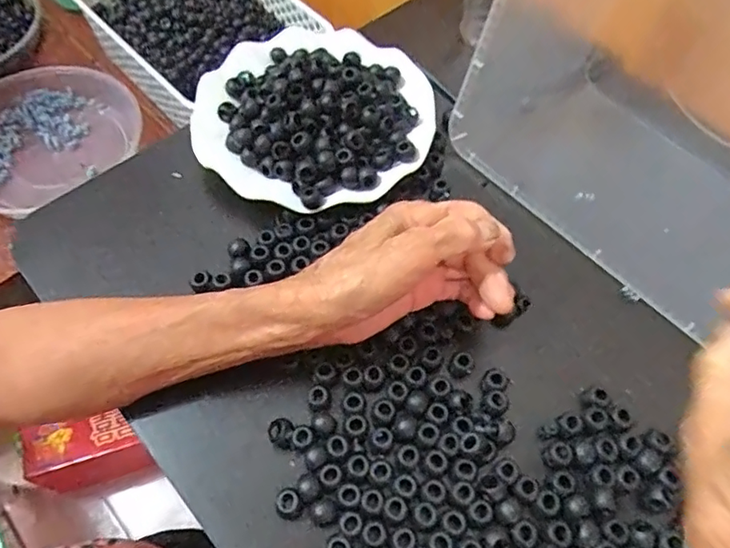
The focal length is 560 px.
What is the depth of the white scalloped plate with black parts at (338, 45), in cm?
43.8
